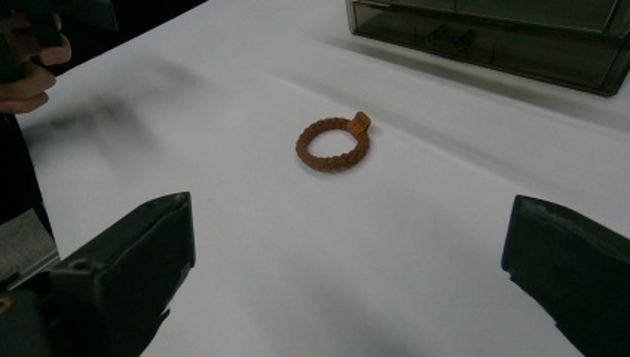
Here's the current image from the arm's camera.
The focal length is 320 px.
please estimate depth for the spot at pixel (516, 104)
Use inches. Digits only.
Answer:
8.6
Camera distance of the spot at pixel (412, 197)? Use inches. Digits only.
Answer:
7.6
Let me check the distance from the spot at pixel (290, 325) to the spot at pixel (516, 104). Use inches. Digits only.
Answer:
8.0
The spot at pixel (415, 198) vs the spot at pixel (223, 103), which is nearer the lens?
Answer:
spot at pixel (415, 198)
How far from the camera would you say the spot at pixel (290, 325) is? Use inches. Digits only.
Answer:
6.4
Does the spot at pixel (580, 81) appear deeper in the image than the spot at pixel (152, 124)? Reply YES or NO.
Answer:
NO
